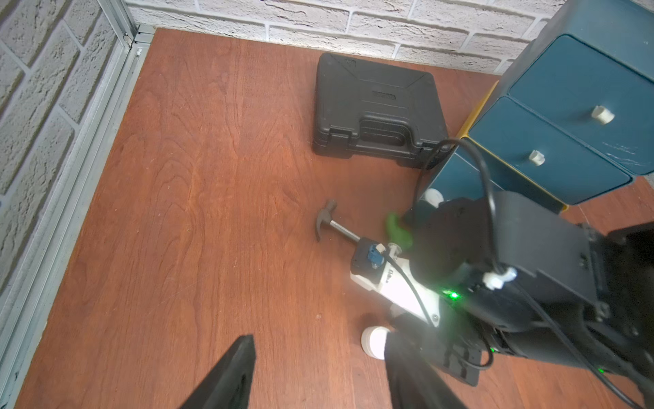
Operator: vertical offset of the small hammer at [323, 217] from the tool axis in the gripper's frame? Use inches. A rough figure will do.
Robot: down: 3
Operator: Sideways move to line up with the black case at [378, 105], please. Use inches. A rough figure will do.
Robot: right: 4
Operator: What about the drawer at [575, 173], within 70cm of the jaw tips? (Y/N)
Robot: Y
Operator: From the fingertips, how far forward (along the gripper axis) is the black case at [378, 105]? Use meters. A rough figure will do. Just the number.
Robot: 0.36
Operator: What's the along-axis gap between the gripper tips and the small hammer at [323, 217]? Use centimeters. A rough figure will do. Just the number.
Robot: 24
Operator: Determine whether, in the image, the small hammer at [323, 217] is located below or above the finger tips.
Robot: above
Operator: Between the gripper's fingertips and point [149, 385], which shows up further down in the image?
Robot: point [149, 385]
